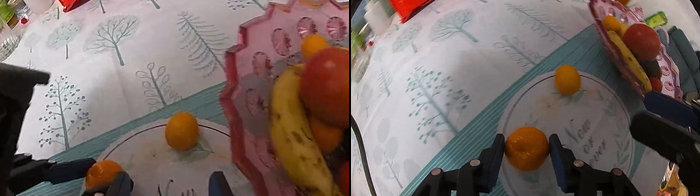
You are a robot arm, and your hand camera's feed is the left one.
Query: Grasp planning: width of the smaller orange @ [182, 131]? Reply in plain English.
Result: Approximately 32 millimetres.
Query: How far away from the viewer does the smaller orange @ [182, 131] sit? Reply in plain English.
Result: The smaller orange @ [182, 131] sits about 208 millimetres away.
